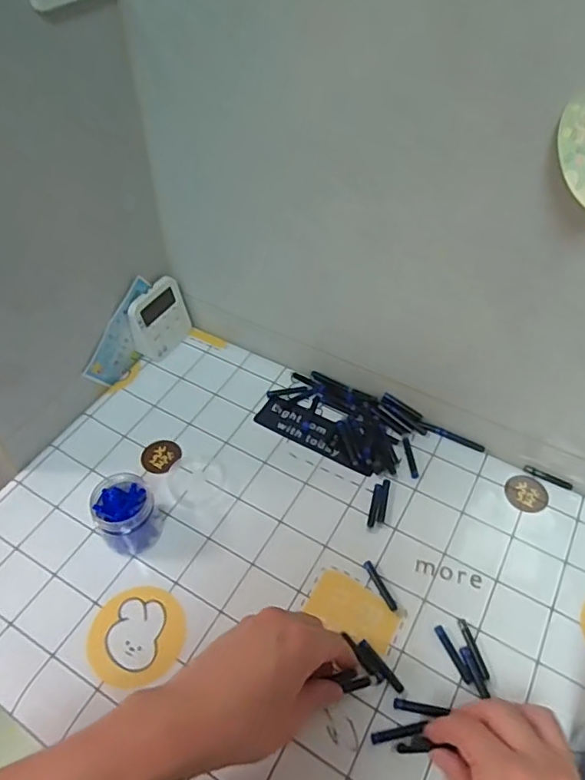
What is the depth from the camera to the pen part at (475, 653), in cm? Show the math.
Edges: (460, 618), (487, 681)
True size across the line of sight ≈ 5.4 cm
Size in pixels = √((487 - 460)² + (681 - 618)²) = 69 px
Focal length ≈ 560 px
Depth = focal length × true size / size in pixels = 560 × 5.4 / 69 = 43.8 cm
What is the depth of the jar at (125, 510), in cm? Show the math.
Edges: (106, 478), (144, 550)
True size across the line of sight ≈ 7.2 cm
Size in pixels = √((144 - 106)² + (550 - 478)²) = 81 px
Depth = focal length × true size / size in pixels = 560 × 7.2 / 81 = 49.8 cm
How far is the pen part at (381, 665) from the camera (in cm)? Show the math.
Edges: (359, 642), (401, 693)
True size across the line of sight ≈ 5.2 cm
Size in pixels = √((401 - 359)² + (693 - 642)²) = 66 px
Depth = focal length × true size / size in pixels = 560 × 5.2 / 66 = 44.1 cm
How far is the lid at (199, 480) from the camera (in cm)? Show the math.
Edges: (166, 483), (224, 483)
True size across the line of sight ≈ 5.6 cm
Size in pixels = 224 - 166 = 58 px
Depth = focal length × true size / size in pixels = 560 × 5.6 / 58 = 54.1 cm
